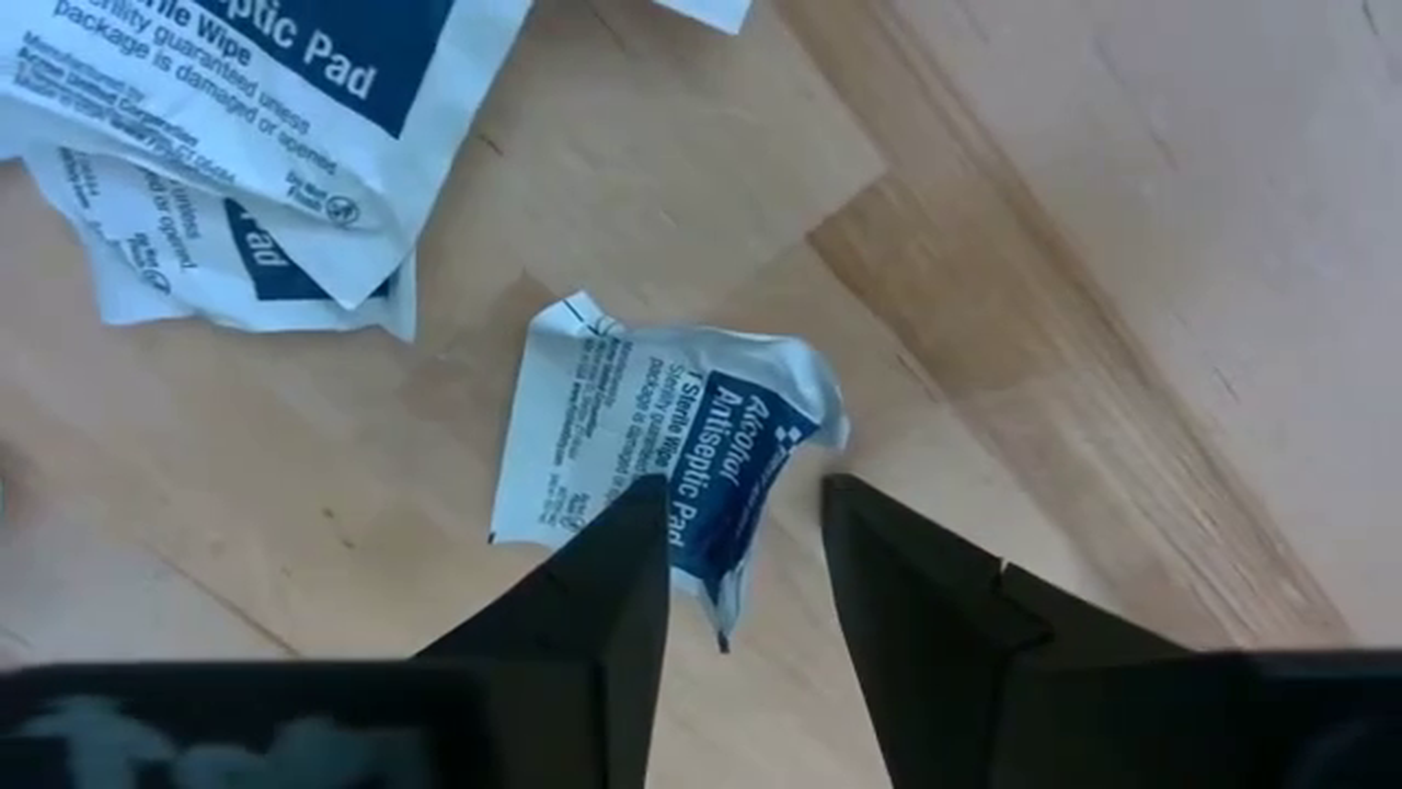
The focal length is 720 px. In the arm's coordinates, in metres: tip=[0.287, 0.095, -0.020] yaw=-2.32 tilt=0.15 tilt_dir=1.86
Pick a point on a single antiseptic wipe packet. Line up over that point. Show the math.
Single antiseptic wipe packet: at (656, 428)
Going straight down, the gripper lands at: (770, 518)
Offset right in the image ≈ -0.018 m
Offset up in the image ≈ 0.015 m
Image right, in the arm's axes = (cos(yaw), sin(yaw)) = (cos(-2.32), sin(-2.32)) = (-0.681, -0.732)
Image up, in the arm's axes = (-sin(yaw), cos(yaw)) = (0.732, -0.681)
Move = offset right × image right + offset up × image up = -0.018 × (-0.681, -0.732) + 0.015 × (0.732, -0.681) = (0.023, 0.003) m
Target = tip + move = (0.287, 0.095) + (0.023, 0.003) = (0.310, 0.098) m
Distance to move = √(0.023² + 0.003²) = 0.023 m
Lined up already (within 0.02 m)? 0.023 ≥ 0.02, so no
